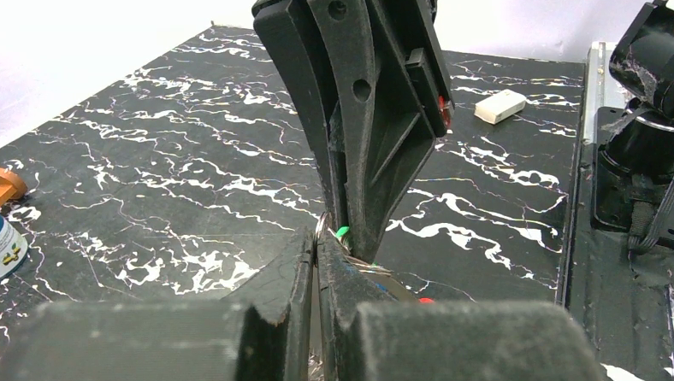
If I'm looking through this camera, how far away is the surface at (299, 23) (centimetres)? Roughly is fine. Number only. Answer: 16
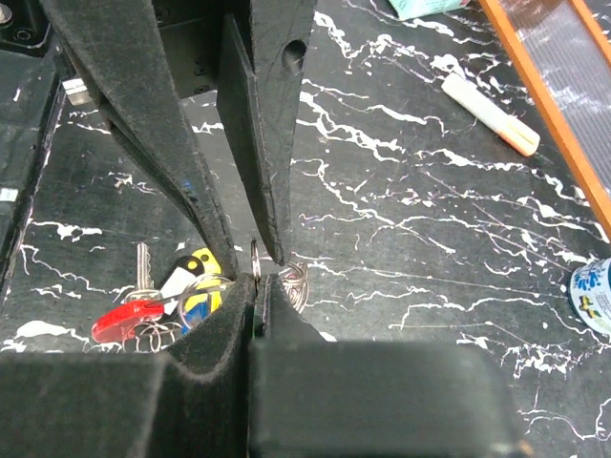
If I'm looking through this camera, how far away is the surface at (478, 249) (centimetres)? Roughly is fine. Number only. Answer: 38
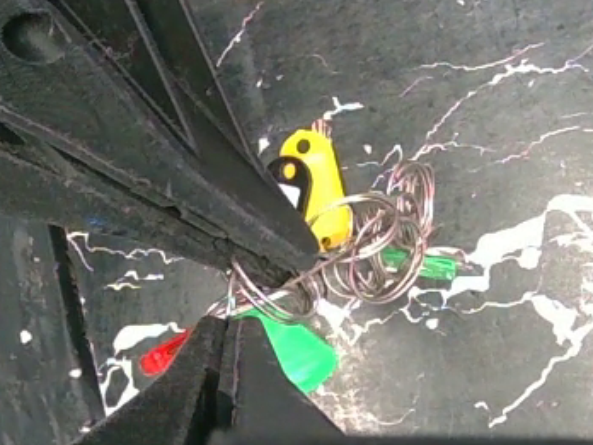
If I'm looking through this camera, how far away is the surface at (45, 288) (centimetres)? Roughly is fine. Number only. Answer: 33
